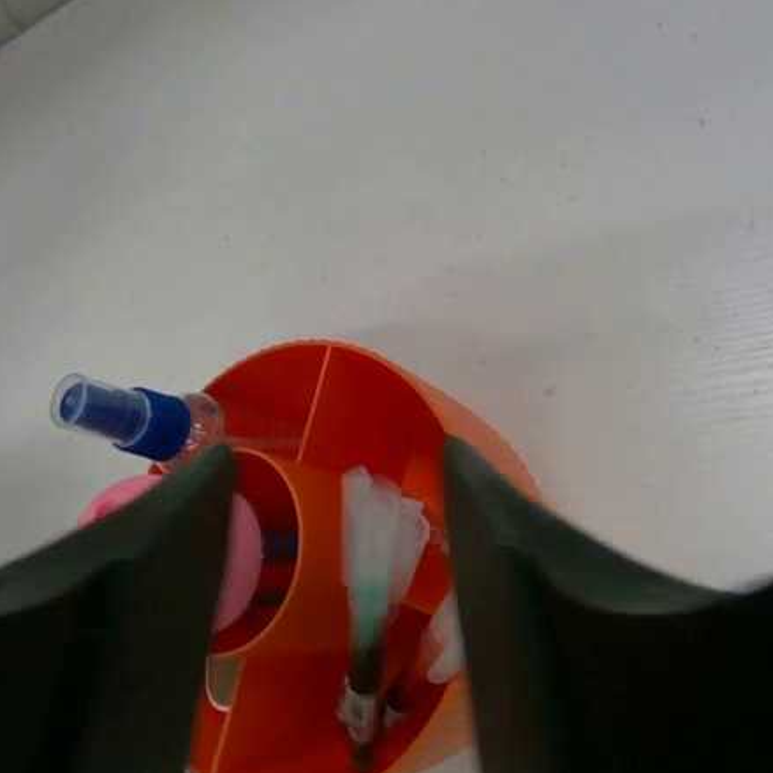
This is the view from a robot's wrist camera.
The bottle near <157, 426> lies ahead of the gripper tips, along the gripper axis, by 4.8 cm.
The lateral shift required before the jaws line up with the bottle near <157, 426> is 6.0 cm left.
